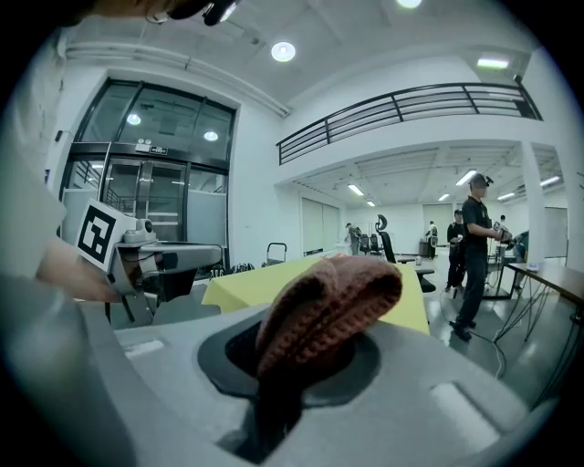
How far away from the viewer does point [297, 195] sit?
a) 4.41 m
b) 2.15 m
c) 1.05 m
a

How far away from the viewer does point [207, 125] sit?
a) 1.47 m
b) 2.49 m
b

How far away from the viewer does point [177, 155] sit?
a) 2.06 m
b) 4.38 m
a

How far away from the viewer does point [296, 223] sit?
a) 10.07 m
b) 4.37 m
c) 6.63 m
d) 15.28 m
b

